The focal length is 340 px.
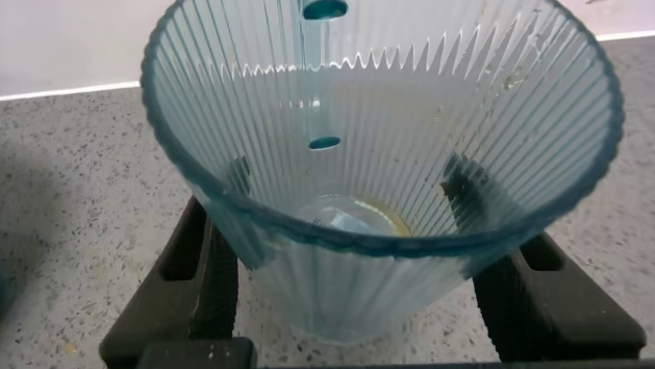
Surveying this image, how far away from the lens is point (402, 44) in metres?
0.116

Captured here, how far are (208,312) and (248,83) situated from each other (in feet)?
0.233

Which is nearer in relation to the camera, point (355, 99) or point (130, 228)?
point (355, 99)

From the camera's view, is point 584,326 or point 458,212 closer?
point 584,326

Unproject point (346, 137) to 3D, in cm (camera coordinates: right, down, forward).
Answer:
(0.8, -2.1, 14.6)

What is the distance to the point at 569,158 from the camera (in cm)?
7.3

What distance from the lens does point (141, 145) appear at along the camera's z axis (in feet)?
0.808

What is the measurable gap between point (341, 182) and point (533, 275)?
0.325 feet

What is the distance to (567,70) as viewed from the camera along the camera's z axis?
81 millimetres

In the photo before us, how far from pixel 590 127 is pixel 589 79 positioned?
12mm

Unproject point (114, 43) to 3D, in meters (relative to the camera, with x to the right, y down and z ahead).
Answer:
(-0.164, -0.108, 0.252)

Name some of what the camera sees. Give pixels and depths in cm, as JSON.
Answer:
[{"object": "cup", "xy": [379, 132], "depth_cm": 14.1}]

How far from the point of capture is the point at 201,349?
0.060 metres

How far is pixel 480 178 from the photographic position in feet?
0.355

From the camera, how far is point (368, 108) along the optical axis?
0.136 metres

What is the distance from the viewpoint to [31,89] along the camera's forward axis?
10.59 inches

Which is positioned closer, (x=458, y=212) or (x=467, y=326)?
(x=458, y=212)

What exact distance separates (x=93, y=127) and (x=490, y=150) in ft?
0.914
